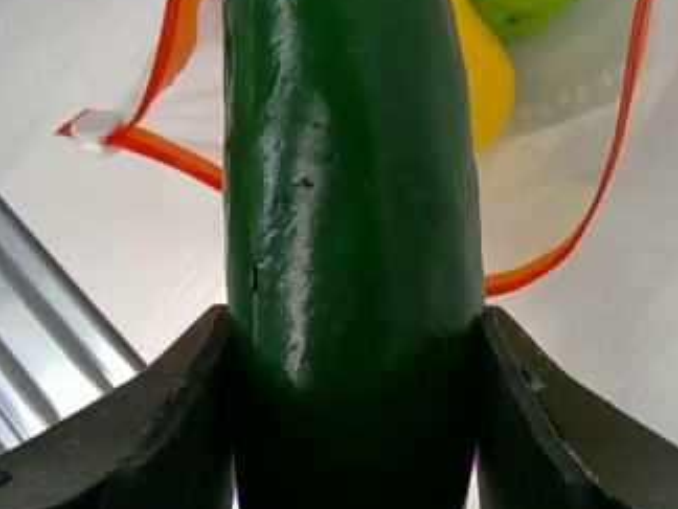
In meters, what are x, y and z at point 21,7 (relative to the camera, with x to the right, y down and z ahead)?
(-0.165, -0.129, 0.428)

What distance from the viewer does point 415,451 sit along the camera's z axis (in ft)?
0.39

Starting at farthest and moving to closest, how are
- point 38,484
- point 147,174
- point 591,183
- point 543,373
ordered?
point 147,174 > point 591,183 > point 543,373 > point 38,484

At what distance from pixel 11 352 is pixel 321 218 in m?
0.32

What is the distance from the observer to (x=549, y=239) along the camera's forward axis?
0.31 meters

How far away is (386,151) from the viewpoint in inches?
4.62

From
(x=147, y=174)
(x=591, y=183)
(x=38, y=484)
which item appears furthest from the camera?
(x=147, y=174)

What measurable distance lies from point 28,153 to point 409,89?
33.5cm

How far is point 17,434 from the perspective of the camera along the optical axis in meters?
0.39

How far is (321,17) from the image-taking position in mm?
118

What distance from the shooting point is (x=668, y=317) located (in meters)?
0.29

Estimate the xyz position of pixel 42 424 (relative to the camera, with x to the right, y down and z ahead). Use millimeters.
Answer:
(-134, 76, 382)

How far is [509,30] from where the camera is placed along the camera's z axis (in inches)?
11.66

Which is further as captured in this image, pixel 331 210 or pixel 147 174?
pixel 147 174

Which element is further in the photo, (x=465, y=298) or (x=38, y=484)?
(x=465, y=298)

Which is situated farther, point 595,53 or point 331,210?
point 595,53

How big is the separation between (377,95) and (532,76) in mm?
221

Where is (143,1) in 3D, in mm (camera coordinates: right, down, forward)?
(-95, -124, 398)

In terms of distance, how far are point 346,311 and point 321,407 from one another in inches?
0.54

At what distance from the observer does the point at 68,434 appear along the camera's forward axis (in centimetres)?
9.0

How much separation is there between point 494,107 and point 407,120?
162 mm

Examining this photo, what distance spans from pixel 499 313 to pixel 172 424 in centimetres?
6.4

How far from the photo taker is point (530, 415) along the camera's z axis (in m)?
0.10
